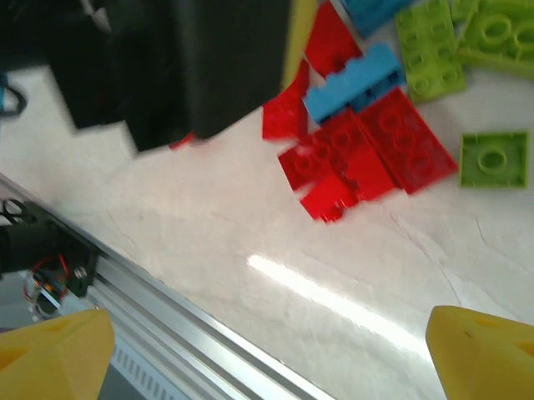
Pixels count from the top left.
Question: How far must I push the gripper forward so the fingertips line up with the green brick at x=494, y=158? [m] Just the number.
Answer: 0.107

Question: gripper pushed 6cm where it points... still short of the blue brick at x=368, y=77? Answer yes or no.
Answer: yes

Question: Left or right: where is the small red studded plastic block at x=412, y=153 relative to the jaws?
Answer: right

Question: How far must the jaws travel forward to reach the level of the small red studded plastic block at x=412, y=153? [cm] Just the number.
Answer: 12.5

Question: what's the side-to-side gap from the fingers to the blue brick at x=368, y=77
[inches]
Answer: 2.6 to the right

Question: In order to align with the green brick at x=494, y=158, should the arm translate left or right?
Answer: right

